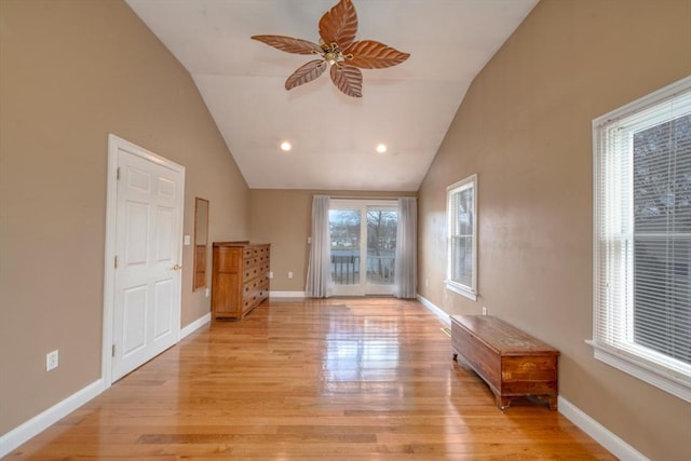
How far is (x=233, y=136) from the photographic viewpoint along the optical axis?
489 cm

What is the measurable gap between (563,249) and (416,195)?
14.2 ft

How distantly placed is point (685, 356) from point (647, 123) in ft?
4.08

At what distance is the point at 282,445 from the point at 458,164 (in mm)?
3864

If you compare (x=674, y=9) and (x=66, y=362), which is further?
(x=66, y=362)

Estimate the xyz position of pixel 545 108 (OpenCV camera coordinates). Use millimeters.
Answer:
(1608, -980, 2418)

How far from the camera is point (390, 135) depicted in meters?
4.91

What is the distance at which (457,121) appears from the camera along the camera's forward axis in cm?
432

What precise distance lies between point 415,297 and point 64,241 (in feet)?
18.4

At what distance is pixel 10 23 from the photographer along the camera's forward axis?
175 cm

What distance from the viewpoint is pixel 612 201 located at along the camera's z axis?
6.14ft

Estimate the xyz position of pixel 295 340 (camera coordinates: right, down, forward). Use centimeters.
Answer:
(-62, 136, 373)

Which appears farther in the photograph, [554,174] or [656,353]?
[554,174]

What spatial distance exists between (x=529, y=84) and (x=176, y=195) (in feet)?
12.4

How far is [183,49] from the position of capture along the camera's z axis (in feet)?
10.8

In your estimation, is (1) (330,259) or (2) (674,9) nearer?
(2) (674,9)

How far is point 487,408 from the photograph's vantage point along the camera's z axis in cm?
228

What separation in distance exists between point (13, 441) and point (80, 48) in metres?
2.61

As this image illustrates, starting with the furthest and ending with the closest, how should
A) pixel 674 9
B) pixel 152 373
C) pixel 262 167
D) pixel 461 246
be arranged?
pixel 262 167
pixel 461 246
pixel 152 373
pixel 674 9

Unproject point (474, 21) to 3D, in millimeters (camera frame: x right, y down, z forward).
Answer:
(1196, -1941, 2791)

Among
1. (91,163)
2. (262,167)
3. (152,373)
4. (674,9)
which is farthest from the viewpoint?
(262,167)

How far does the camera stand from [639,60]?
1677mm

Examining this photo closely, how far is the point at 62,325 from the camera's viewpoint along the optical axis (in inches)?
82.6
